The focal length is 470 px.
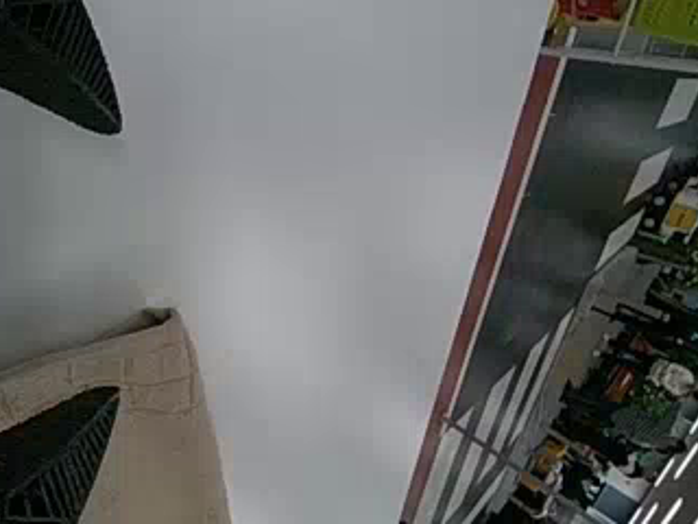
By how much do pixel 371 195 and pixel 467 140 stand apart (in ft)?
0.472

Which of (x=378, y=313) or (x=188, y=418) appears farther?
(x=378, y=313)

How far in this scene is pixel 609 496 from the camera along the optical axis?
910.5 cm

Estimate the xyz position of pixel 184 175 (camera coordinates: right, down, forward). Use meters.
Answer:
(-0.086, -0.045, 0.241)

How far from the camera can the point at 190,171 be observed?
0.795 ft

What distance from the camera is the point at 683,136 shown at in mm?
7376

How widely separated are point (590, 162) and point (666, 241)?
4.662 m

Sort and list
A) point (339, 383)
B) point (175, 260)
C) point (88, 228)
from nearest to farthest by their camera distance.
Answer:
point (88, 228) → point (175, 260) → point (339, 383)

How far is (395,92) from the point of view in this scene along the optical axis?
34.9 centimetres

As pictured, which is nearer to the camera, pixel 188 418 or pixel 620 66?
pixel 188 418

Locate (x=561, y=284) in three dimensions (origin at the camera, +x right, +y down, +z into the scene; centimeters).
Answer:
(221.7, 23.9, 512.6)

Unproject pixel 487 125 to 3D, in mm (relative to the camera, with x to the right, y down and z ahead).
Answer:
(137, -136, 482)

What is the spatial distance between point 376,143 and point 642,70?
4786 millimetres

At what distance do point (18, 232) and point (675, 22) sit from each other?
141.5cm

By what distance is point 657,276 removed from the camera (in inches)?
322.76

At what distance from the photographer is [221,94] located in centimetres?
23.9

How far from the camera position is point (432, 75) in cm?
37.5

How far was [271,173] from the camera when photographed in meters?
0.287

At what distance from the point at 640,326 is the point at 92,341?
27.957 feet

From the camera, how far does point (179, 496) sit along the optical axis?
0.327 m

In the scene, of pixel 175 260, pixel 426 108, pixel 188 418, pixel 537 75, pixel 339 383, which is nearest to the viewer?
pixel 175 260

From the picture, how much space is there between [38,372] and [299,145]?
19.0cm

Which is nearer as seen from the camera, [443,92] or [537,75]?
[443,92]
